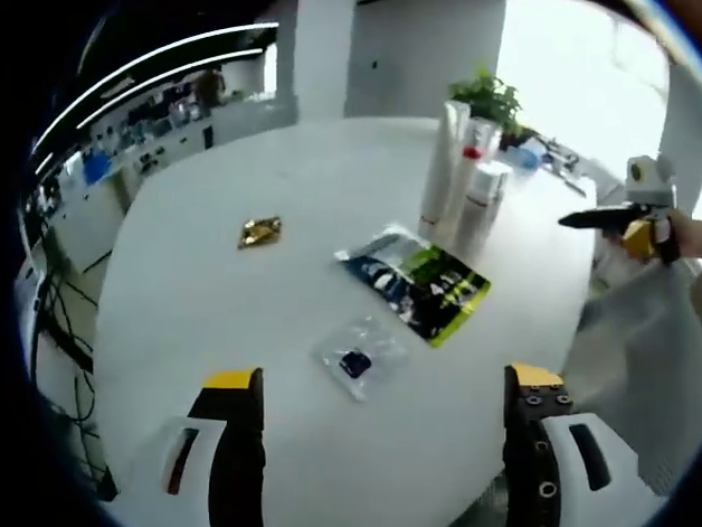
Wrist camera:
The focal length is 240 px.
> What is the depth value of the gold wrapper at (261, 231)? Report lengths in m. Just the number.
0.329
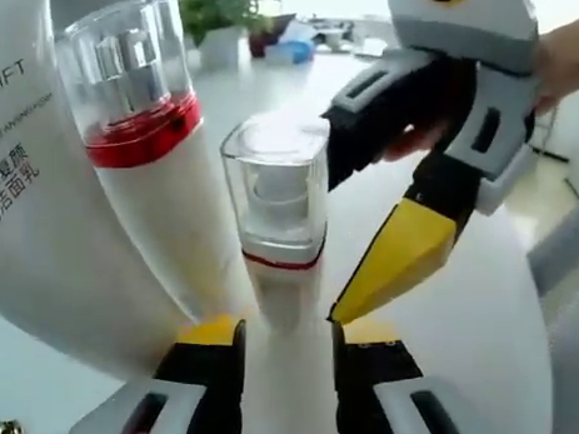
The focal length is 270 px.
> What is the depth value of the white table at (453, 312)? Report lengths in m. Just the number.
0.146
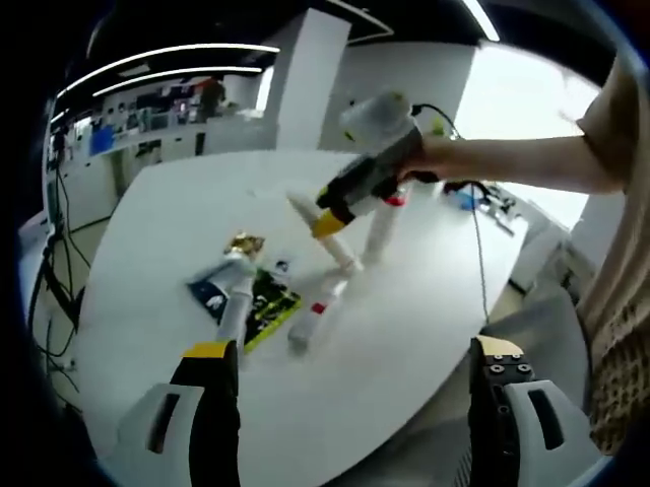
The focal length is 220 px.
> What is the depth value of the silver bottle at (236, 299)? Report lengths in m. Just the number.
0.230
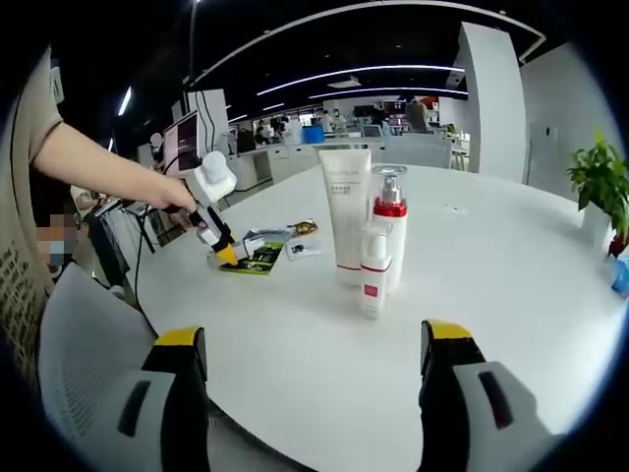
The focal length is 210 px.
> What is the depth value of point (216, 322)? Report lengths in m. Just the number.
0.254
